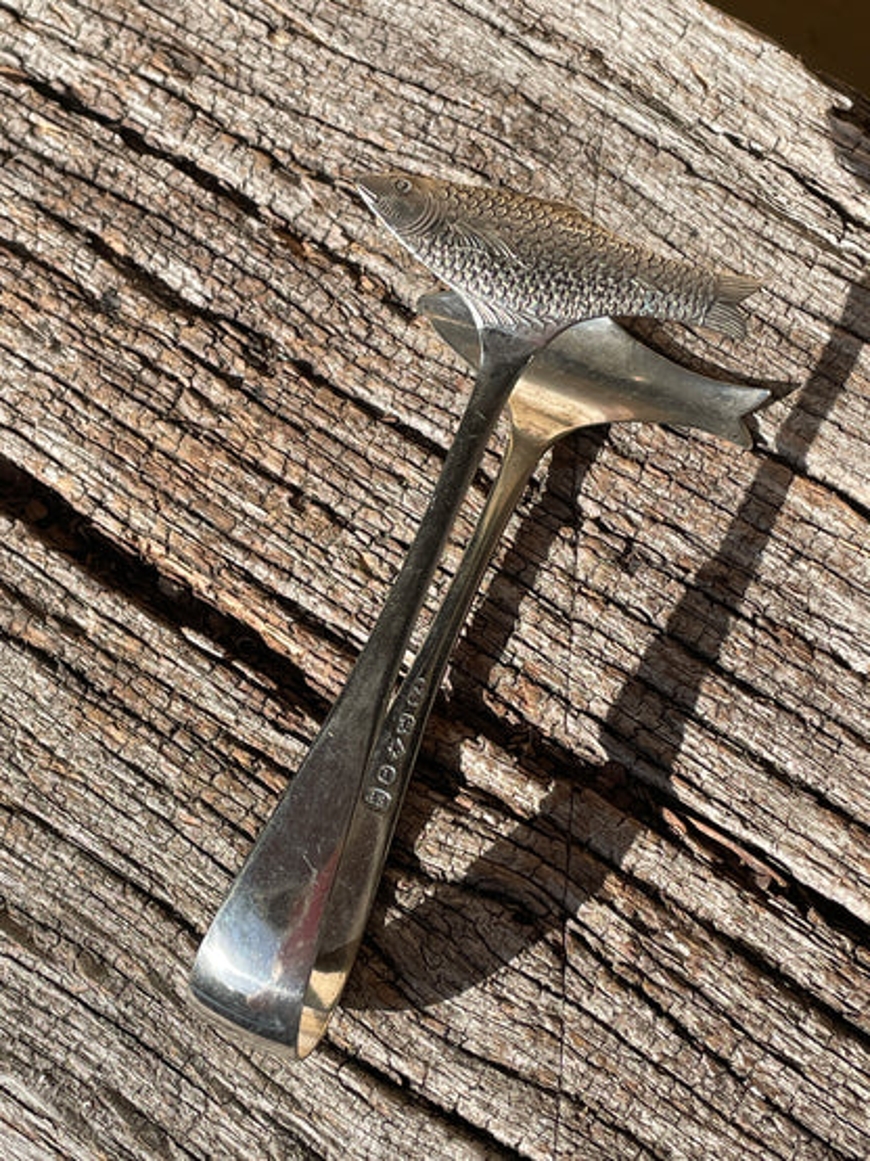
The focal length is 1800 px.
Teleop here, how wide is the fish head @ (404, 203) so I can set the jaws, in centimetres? 0.9
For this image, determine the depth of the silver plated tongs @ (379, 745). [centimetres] 26.3
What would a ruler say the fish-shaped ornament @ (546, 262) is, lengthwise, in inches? 2.4
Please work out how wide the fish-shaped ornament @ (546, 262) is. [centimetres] 2.0
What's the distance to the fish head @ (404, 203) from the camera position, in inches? 10.9
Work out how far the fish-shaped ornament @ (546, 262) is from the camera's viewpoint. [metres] 0.273
